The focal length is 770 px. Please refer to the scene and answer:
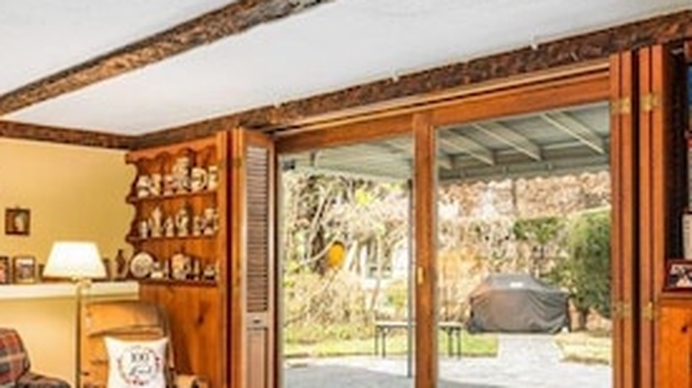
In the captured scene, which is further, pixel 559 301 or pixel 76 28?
pixel 559 301

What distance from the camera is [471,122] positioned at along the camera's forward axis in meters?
4.59

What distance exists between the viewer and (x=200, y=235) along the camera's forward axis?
5592 millimetres

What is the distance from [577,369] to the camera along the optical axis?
436cm

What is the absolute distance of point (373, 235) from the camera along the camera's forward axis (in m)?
5.25

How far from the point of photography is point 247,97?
193 inches

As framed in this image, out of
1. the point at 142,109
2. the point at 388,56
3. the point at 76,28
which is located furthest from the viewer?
the point at 142,109

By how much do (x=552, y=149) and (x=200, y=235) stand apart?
2447 millimetres

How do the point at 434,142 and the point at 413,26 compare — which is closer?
the point at 413,26

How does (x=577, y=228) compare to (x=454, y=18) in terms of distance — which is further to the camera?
(x=577, y=228)

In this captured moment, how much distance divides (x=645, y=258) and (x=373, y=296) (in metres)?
1.94

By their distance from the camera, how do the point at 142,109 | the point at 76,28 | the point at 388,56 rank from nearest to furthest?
1. the point at 76,28
2. the point at 388,56
3. the point at 142,109

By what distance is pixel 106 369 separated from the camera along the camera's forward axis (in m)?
4.78

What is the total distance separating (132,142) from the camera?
240 inches

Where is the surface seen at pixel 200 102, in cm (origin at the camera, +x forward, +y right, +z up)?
(497, -95, 60)

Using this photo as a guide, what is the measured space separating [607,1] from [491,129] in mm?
1253

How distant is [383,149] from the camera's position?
16.9 feet

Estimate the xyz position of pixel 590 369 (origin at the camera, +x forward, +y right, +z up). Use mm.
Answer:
(4278, 1197, -906)

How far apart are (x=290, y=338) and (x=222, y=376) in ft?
1.95

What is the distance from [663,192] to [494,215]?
1.13 metres

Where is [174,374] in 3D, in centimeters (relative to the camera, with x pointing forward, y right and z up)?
(522, -119, -126)

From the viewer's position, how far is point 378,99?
15.3 ft

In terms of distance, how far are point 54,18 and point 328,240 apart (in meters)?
2.85
